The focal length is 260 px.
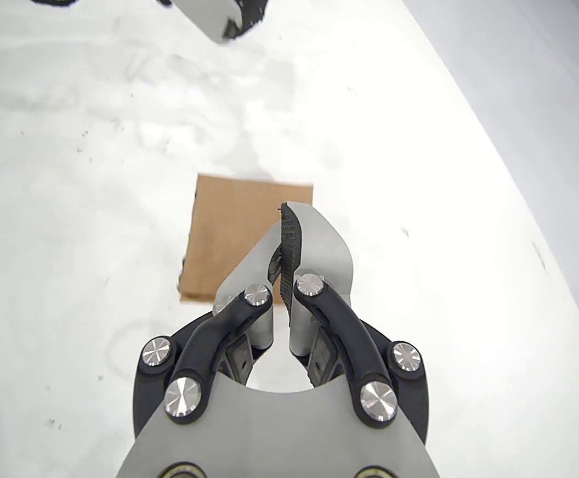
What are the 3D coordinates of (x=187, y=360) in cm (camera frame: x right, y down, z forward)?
(-2.6, 3.0, 6.8)

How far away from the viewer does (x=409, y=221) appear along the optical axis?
0.269 meters

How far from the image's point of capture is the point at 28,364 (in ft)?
0.736

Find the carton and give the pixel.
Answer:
(230,226)

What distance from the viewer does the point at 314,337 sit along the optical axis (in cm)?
8.9

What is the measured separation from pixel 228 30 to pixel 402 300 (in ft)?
0.814

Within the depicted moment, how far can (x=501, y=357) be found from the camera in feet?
0.812

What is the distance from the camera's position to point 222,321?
79 mm

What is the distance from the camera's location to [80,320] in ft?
0.770

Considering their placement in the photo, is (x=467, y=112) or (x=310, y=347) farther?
(x=467, y=112)

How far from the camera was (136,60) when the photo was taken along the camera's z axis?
292mm

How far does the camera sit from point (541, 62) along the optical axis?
118.4 centimetres

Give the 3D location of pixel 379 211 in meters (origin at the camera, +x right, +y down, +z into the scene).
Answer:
(0.088, -0.028, 0.270)

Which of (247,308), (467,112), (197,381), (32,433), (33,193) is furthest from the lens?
(467,112)

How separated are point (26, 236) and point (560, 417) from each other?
53.9 centimetres

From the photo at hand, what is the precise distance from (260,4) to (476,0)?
1.828m

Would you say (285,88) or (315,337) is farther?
(285,88)

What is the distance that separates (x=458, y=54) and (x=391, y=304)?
148.7 centimetres
